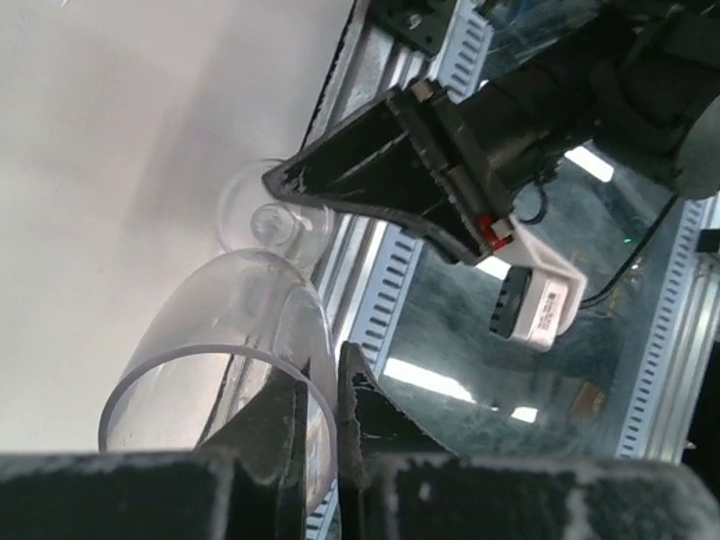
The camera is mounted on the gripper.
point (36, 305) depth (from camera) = 32.8 cm.
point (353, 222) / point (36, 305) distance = 23.4 cm.
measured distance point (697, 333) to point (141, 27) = 68.5 cm.
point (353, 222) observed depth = 43.6 cm.
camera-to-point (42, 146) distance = 32.7 cm.
